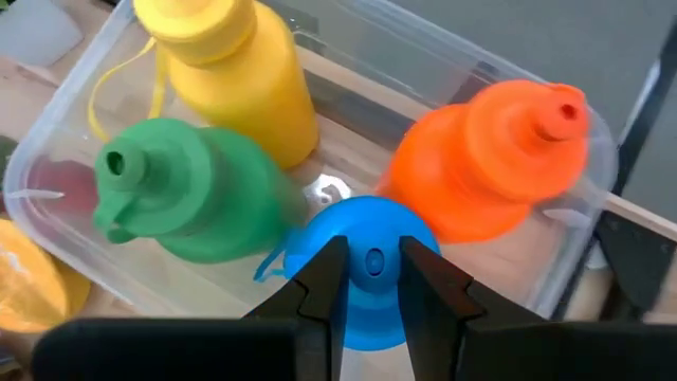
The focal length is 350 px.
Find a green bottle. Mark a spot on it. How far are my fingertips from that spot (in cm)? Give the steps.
Where the fingertips would meet: at (372, 250), depth ≈ 10.9 cm
Green bottle: at (196, 192), depth ≈ 12.9 cm
Forward = object depth − fingertip depth = 12.9 − 10.9 = 2.0 cm
Right of the fingertips ≈ -6.4 cm
Down from the fingertips ≈ -1.9 cm
Total distance = √(forward² + right² + down²) = √(2.0² + (-6.4)² + (-1.9)²) = 7.0 cm
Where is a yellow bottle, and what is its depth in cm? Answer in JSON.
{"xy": [224, 38], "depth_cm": 14.8}
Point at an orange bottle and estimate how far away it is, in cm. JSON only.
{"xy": [490, 157], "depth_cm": 13.6}
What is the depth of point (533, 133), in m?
0.13
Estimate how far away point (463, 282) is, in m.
0.07
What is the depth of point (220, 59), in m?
0.16
